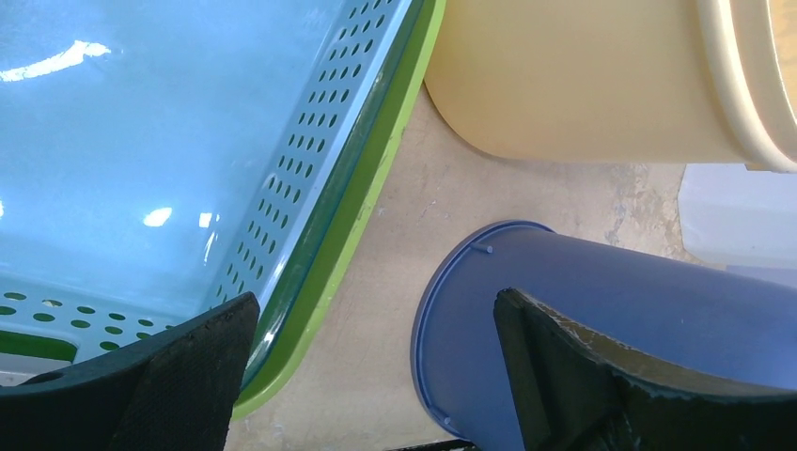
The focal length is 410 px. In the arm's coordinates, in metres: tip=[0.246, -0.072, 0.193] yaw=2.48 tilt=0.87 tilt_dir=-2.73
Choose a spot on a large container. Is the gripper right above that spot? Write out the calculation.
Large container: pixel (616, 80)
Where the gripper would land: (311, 261)
Gap right in the picture ≈ 0.133 m
Gap up in the picture ≈ 0.096 m
Picture right, in the arm's axes = (cos(yaw), sin(yaw)) = (cos(2.48), sin(2.48)) = (-0.789, 0.614)
Picture up, in the arm's axes = (-sin(yaw), cos(yaw)) = (-0.614, -0.789)
Move = gap right * picture right + gap up * picture up = 0.133 * (-0.789, 0.614) + 0.096 * (-0.614, -0.789) = (-0.164, 0.006) m
Goal = tip + move = (0.246, -0.072) + (-0.164, 0.006) = (0.082, -0.066) m
Length of the move = sqrt((-0.164)^2 + 0.006^2) = 0.164 m
Lined up (within 0.02 m)? 0.164 >= 0.02, so no
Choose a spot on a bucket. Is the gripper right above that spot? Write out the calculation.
Bucket: pixel (704, 317)
Where the gripper would land: (311, 261)
Gap right in the picture ≈ 0.197 m
Gap up in the picture ≈ -0.032 m
Picture right, in the arm's axes = (cos(yaw), sin(yaw)) = (cos(2.48), sin(2.48)) = (-0.789, 0.614)
Picture up, in the arm's axes = (-sin(yaw), cos(yaw)) = (-0.614, -0.789)
Move = gap right * picture right + gap up * picture up = 0.197 * (-0.789, 0.614) + (-0.032) * (-0.614, -0.789) = (-0.136, 0.146) m
Goal = tip + move = (0.246, -0.072) + (-0.136, 0.146) = (0.110, 0.074) m
Length of the move = sqrt((-0.136)^2 + 0.146^2) = 0.200 m
Lined up (within 0.02 m)? 0.200 >= 0.02, so no
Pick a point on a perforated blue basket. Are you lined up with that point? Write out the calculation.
Perforated blue basket: pixel (180, 105)
Where the gripper would land: (311, 261)
Gap right in the picture ≈ -0.060 m
Gap up in the picture ≈ 0.088 m
Picture right, in the arm's axes = (cos(yaw), sin(yaw)) = (cos(2.48), sin(2.48)) = (-0.789, 0.614)
Picture up, in the arm's axes = (-sin(yaw), cos(yaw)) = (-0.614, -0.789)
Move = gap right * picture right + gap up * picture up = -0.060 * (-0.789, 0.614) + 0.088 * (-0.614, -0.789) = (-0.007, -0.106) m
Goal = tip + move = (0.246, -0.072) + (-0.007, -0.106) = (0.239, -0.178) m
Length of the move = sqrt((-0.007)^2 + (-0.106)^2) = 0.106 m
Lined up (within 0.02 m)? 0.106 >= 0.02, so no
